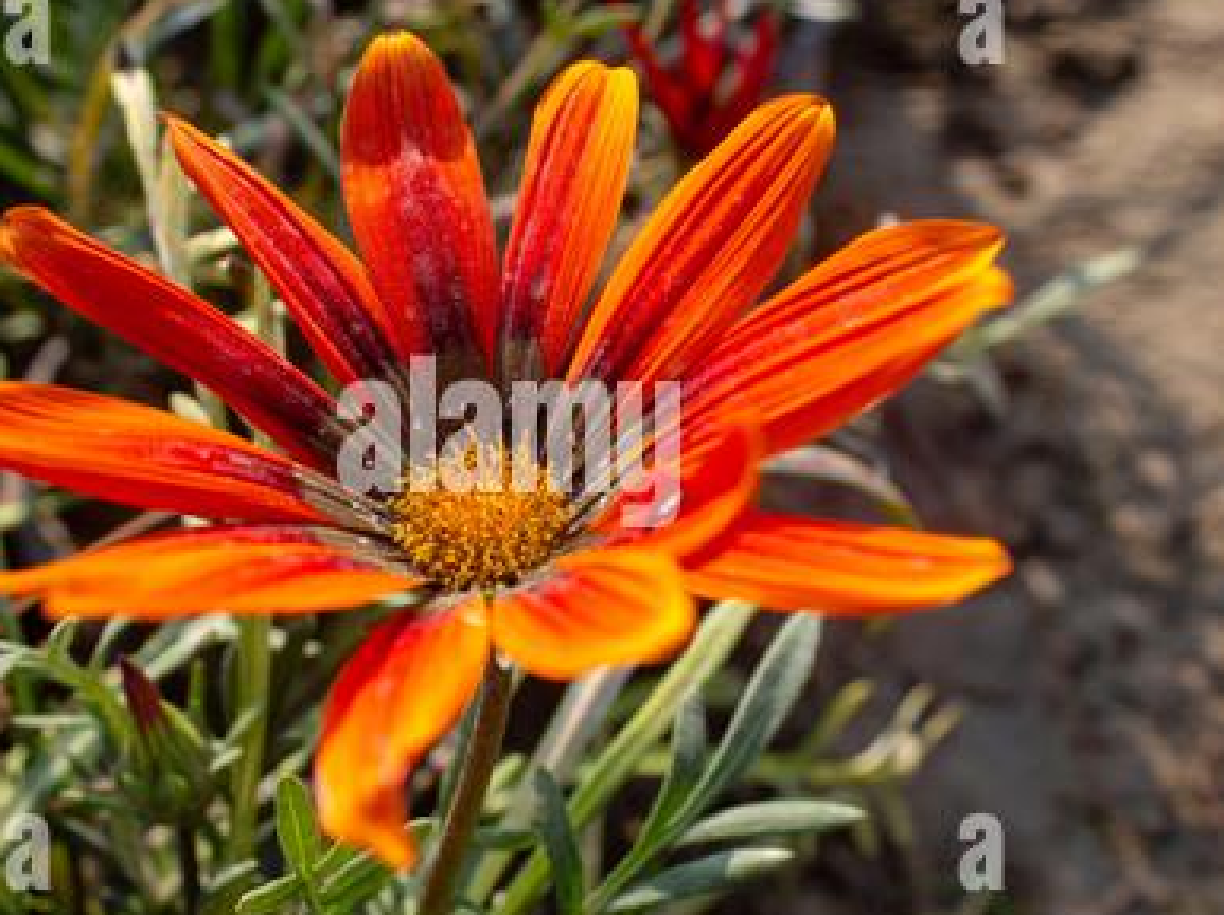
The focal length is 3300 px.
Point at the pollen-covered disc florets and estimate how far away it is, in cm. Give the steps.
Pixel: (478, 516)
Edge pixels: (395, 525), (567, 506)
Size in pixels = sqrt((567 - 395)^2 + (525 - 506)^2) = 173 px
Actual size ≈ 1.3 cm
Distance = focal length * actual size / size in pixels = 3300 * 1.3 / 173 = 24.8 cm
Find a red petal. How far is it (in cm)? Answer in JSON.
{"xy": [112, 449], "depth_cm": 23.2}
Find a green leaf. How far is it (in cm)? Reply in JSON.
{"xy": [637, 741], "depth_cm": 29.8}
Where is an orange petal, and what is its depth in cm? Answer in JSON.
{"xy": [192, 573], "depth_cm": 21.7}
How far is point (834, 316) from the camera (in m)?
0.235
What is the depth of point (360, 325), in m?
0.258
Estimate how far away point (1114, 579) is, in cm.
38.5
